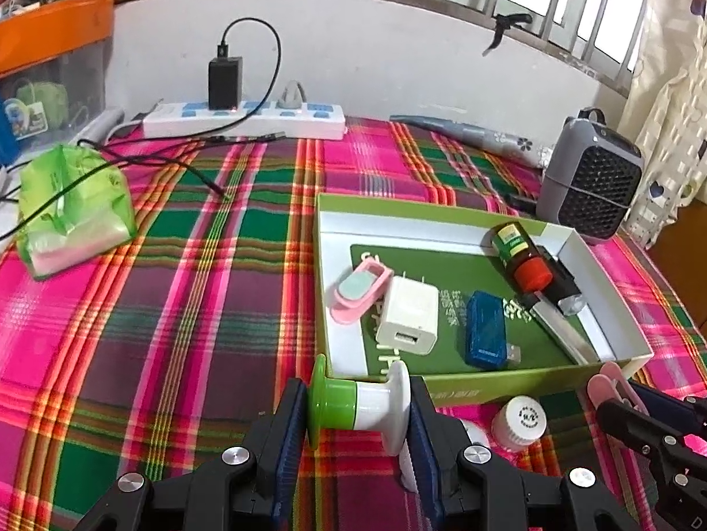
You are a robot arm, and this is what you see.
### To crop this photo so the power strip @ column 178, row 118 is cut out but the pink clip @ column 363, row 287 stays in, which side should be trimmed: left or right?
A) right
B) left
B) left

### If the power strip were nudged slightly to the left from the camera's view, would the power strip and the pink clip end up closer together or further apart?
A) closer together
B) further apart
B) further apart

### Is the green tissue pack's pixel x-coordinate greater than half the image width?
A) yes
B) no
B) no

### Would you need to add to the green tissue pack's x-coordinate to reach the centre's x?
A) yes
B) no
A) yes

